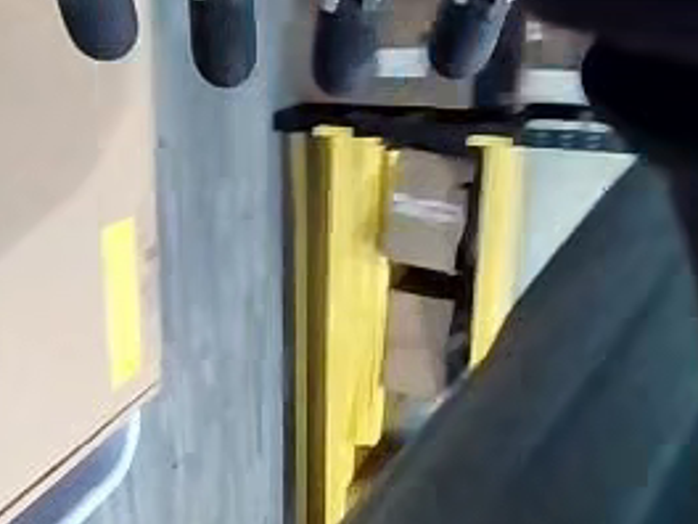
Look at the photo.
Camera distance of the point at 104,25? No need to be exact.
Answer: 15 cm
Which one is closer to the lens, the point at 38,414 or the point at 133,258, in this image?
Answer: The point at 38,414
Compute the depth of the point at 115,247 in camera coordinates. No need to be exact.
Answer: 47 cm
